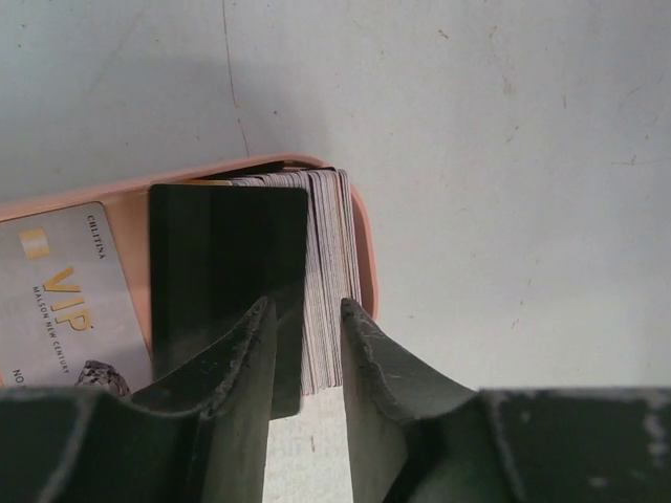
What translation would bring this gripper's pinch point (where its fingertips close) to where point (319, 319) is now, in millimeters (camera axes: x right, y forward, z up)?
(3, 17, -7)

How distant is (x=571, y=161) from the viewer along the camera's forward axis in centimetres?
30.6

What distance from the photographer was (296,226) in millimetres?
156

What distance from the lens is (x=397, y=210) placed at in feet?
0.812

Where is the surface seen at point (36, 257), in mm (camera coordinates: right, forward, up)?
(-115, 165, -2)

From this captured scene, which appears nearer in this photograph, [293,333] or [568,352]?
[293,333]

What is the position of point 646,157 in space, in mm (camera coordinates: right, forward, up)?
(229, 342, 69)

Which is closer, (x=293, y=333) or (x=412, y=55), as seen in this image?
(x=293, y=333)

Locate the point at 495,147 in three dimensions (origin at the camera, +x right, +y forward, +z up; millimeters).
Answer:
(94, 272, 62)

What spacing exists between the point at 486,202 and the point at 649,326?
0.222 meters

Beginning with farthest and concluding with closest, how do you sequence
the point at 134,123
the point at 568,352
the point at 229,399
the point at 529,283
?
1. the point at 568,352
2. the point at 529,283
3. the point at 134,123
4. the point at 229,399

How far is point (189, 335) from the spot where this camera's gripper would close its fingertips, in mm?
46

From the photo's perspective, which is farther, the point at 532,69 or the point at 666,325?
the point at 666,325

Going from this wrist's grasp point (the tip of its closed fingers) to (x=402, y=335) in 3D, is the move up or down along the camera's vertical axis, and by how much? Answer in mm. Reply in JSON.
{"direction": "down", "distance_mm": 31}

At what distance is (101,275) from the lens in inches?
6.96

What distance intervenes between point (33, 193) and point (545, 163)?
0.930 feet

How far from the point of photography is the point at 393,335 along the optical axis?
0.262m

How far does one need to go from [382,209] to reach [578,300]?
187 mm

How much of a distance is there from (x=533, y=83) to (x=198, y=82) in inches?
7.88

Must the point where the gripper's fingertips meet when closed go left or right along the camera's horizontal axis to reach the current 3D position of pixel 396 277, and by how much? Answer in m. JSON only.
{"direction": "right", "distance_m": 0.044}

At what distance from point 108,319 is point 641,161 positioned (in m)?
0.368

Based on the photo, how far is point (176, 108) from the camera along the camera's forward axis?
0.611 ft

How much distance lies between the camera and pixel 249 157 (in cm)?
20.3

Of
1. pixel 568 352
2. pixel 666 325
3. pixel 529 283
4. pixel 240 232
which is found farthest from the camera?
pixel 666 325

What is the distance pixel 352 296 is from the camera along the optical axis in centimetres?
17.2

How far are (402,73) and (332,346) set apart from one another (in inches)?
5.77

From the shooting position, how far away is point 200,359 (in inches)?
3.60
